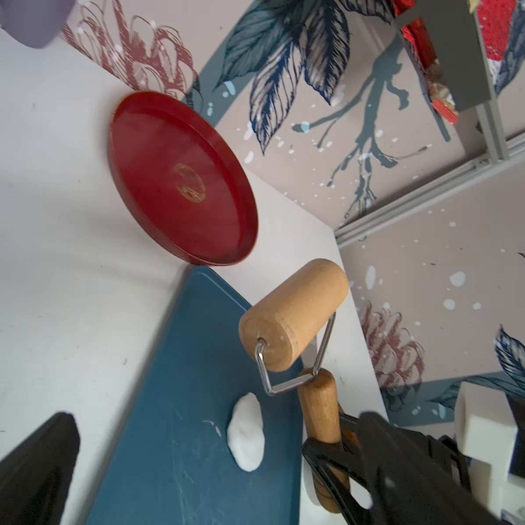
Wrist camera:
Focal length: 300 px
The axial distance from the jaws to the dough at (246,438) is 162 millimetres.
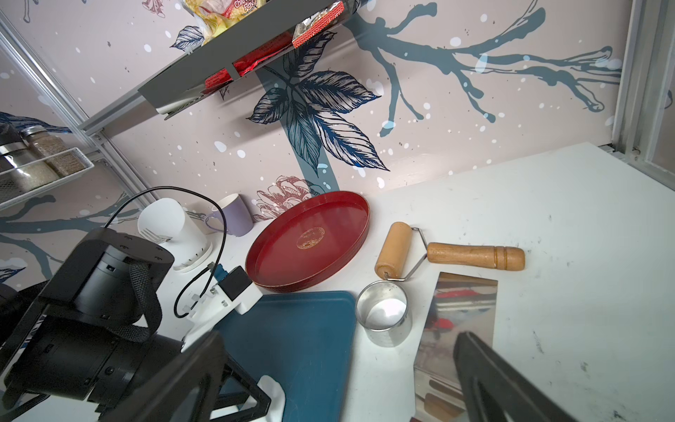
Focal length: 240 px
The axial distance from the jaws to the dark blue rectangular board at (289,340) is 166 millimetres.
